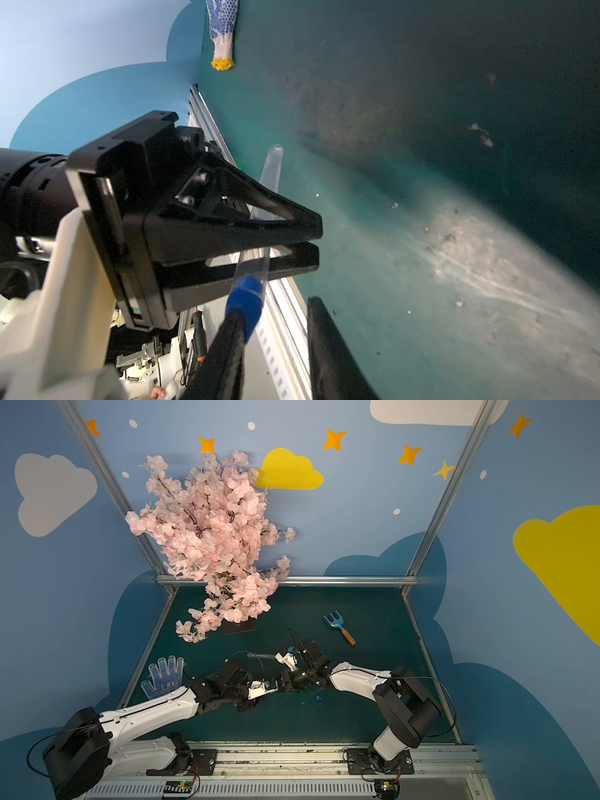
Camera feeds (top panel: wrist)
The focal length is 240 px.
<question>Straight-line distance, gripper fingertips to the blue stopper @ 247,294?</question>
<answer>1.4cm</answer>
